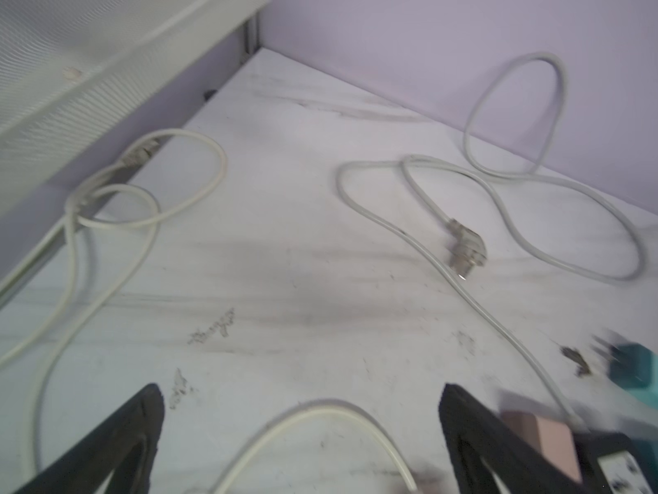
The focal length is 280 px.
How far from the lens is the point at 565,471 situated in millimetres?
238

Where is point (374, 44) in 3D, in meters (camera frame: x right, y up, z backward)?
(0.068, 0.294, -0.436)

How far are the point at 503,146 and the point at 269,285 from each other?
437 mm

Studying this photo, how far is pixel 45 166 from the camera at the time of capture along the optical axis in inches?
5.32

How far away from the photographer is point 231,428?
0.22 m

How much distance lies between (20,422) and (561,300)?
1.743ft

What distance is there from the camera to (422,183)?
1.286 ft

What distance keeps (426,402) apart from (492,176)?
12.29 inches

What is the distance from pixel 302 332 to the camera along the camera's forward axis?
0.27m

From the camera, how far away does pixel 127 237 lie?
10.84 inches

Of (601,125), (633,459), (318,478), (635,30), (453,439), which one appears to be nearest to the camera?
(453,439)

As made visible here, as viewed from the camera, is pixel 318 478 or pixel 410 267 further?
pixel 410 267

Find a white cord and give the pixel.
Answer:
(324,408)

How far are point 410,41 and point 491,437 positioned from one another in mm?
481

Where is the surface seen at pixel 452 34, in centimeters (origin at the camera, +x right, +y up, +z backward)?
(16.9, 27.5, -39.6)

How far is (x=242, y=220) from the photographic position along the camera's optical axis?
31.2 centimetres

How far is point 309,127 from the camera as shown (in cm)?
40.2

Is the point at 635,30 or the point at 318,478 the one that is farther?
the point at 635,30
